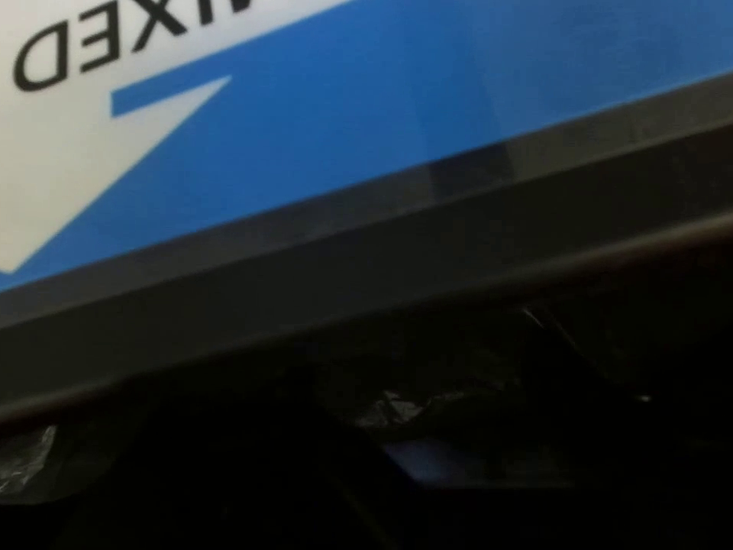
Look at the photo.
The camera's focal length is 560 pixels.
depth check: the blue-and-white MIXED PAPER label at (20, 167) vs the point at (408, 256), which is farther blue-and-white MIXED PAPER label at (20, 167)
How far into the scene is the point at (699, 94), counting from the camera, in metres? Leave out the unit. 0.088
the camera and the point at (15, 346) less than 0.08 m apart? No.
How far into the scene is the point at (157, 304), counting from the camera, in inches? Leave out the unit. 3.8
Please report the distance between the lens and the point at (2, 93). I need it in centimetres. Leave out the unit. 12.2
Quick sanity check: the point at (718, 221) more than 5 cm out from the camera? Yes.
